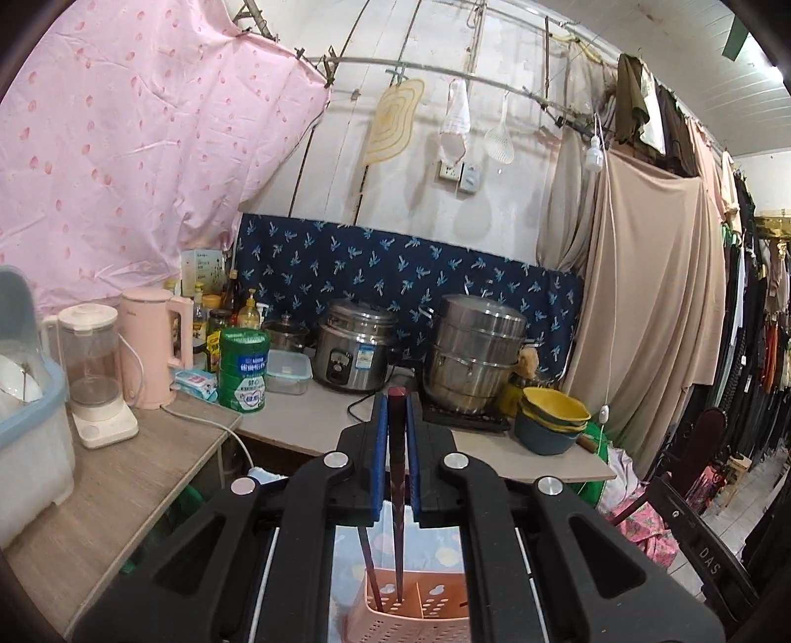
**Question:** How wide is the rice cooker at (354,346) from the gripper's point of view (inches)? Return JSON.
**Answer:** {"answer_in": 8.6}

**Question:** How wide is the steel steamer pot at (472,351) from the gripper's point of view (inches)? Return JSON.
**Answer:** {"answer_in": 10.6}

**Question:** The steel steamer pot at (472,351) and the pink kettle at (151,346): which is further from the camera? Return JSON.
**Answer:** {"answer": "steel steamer pot"}

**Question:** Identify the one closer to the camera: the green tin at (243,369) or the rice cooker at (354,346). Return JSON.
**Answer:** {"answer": "green tin"}

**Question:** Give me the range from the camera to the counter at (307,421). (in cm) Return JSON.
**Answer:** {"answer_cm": 71.2}

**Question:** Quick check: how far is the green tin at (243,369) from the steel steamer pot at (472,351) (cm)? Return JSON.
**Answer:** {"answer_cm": 58.2}

